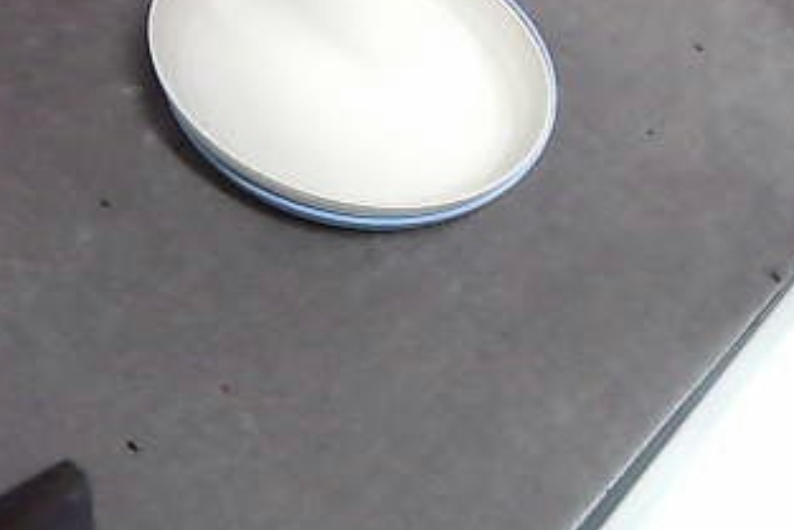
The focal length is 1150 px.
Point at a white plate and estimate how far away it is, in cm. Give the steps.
Location: (336, 59)
Opposite edges: (152, 4), (547, 135)
Apparent size = sqrt((547 - 152)**2 + (135 - 4)**2) = 416 px
Physical size ~ 20.5 cm
Depth = focal length * physical size / apparent size = 1150 * 20.5 / 416 = 56.7 cm
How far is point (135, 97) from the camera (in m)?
0.567
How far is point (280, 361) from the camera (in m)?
0.501
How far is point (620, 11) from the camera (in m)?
0.689
